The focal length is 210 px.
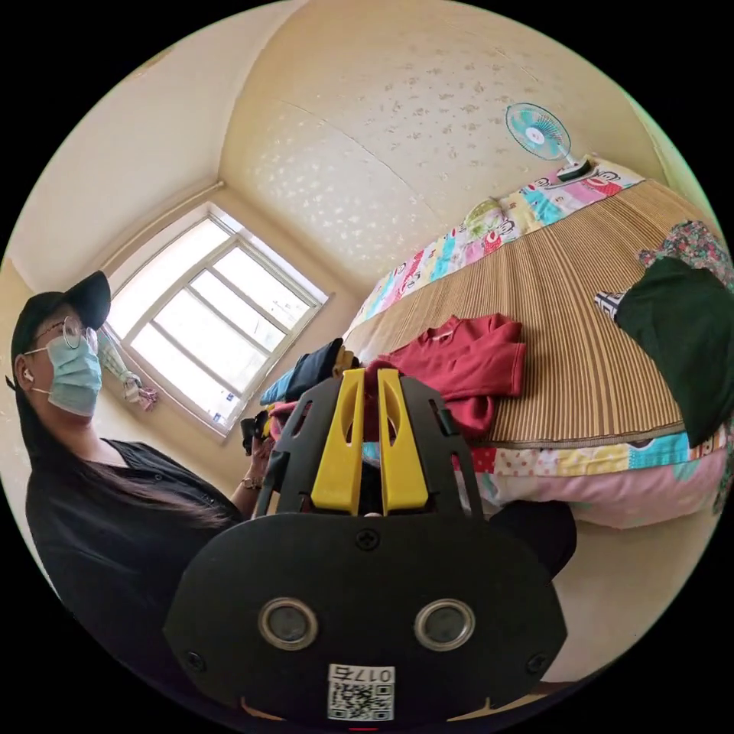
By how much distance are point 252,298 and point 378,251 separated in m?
1.520

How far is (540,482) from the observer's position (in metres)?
0.268

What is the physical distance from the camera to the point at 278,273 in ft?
7.631

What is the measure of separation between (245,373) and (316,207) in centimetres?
188.5

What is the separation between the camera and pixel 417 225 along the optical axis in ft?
5.093

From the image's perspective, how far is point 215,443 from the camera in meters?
1.701

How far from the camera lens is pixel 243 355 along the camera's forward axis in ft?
6.815

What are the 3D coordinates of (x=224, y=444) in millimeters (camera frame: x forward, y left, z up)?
(1745, 1402, -670)

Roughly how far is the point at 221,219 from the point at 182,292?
1.119m

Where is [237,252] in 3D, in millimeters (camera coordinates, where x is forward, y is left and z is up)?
(2152, 1662, 1550)

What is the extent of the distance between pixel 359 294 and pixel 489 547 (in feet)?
8.783

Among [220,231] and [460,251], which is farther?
[220,231]

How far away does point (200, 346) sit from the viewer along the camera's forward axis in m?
1.855

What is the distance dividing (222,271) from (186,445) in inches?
77.83

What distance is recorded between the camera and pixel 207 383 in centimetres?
184.8

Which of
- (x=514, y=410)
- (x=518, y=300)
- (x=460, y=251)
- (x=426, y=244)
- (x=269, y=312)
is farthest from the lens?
(x=269, y=312)

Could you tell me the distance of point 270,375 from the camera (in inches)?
80.70

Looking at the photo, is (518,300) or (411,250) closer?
(518,300)

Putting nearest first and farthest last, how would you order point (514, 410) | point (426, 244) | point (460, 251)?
point (514, 410) → point (460, 251) → point (426, 244)

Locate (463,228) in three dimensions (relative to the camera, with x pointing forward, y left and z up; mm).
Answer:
(1266, -699, 1080)

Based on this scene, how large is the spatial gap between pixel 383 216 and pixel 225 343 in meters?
2.028

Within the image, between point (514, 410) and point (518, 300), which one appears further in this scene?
point (518, 300)

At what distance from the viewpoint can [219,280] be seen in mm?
2014
